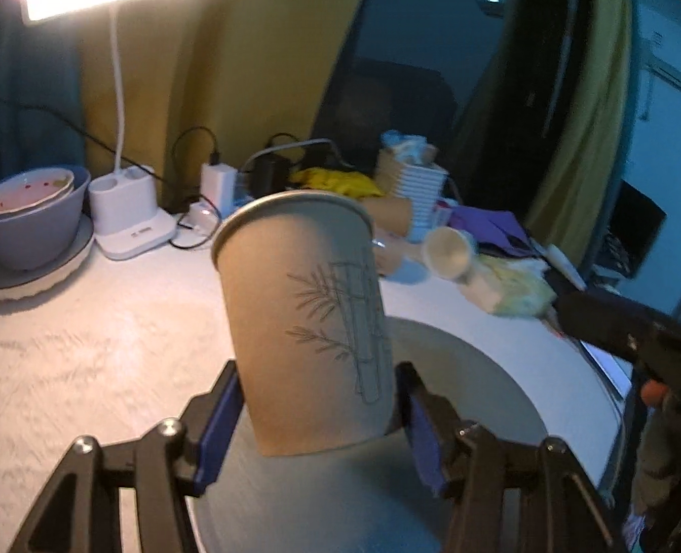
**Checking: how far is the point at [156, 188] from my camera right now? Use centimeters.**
The point at [156, 188] sits about 33.9 centimeters away.

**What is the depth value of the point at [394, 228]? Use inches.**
Around 18.4 inches.

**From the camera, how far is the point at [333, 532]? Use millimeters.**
Maybe 139 millimeters.

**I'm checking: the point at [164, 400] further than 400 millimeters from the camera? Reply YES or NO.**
NO

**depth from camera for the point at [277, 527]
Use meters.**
Roughly 0.134 meters from the viewpoint.

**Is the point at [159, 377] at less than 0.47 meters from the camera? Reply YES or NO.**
YES

